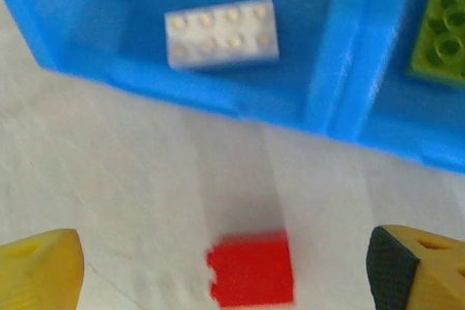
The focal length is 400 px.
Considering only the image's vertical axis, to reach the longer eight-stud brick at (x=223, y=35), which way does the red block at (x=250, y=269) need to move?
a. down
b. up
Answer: b.
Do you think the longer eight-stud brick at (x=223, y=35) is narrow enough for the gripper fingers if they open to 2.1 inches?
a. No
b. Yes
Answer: b.
